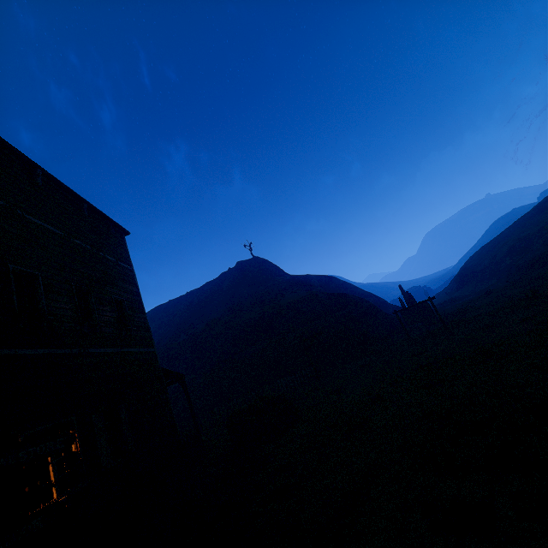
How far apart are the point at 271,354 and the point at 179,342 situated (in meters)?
17.3

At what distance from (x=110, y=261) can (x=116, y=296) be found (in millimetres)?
1683

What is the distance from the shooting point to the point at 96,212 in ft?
38.4

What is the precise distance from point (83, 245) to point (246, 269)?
41877mm

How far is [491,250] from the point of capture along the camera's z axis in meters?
46.0

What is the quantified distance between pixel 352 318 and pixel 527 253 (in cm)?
2332

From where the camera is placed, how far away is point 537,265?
26.0 m

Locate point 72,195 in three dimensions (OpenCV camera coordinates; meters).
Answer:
(-7.65, -2.97, 10.40)

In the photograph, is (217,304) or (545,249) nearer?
(545,249)

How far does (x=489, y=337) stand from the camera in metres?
11.6

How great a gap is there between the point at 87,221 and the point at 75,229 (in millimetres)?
1124

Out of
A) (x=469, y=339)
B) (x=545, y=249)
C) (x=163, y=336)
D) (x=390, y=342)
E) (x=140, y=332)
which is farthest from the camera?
(x=163, y=336)

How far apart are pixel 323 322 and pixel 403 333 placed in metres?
7.01

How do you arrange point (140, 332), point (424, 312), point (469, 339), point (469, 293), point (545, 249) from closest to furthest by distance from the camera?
point (140, 332) → point (469, 339) → point (424, 312) → point (545, 249) → point (469, 293)

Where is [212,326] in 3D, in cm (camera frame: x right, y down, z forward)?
(-741, 637, 3316)

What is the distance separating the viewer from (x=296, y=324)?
83.8 ft

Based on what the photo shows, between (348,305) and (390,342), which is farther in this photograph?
(348,305)

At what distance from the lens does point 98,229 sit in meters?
11.4

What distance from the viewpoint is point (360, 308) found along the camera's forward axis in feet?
85.7

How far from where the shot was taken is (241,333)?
28281 millimetres

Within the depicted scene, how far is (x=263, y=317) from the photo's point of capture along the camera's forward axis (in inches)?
1118

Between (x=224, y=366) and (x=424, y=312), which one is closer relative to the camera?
(x=424, y=312)

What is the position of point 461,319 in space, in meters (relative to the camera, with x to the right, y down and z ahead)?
(12.02, 2.94, 17.61)
